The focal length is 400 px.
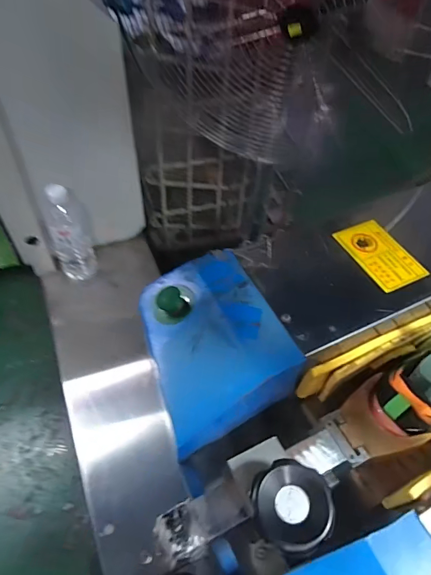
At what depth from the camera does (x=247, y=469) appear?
408 mm

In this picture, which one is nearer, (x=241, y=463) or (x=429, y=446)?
(x=241, y=463)

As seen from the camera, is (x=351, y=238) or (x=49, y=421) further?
(x=49, y=421)

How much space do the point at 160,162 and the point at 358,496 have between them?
110.2 centimetres

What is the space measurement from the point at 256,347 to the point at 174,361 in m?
0.102

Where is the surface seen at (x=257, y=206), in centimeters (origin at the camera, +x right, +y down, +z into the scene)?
(13.3, -26.0, 128.1)

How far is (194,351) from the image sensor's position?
49.2 cm

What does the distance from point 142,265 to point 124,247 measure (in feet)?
0.196

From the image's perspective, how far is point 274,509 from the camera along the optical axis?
0.355 metres

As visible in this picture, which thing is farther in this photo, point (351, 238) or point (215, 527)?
point (351, 238)

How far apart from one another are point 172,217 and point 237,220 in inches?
10.08

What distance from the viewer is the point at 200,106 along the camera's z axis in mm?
1132

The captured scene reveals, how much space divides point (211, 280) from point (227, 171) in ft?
3.103

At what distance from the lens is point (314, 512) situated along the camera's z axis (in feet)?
1.167

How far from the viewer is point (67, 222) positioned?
0.741 m

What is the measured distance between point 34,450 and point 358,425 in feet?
1.671

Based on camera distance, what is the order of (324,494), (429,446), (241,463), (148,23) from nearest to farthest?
(324,494), (241,463), (429,446), (148,23)

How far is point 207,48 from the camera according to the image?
1.062 metres

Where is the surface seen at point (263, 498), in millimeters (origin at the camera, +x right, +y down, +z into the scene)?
(43, 189, 358)

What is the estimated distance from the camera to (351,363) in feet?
1.595

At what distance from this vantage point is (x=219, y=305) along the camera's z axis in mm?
512

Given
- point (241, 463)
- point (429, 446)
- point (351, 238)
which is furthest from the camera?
point (351, 238)

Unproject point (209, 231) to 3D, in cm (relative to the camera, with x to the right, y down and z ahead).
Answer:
(-2.5, -21.5, 154.8)
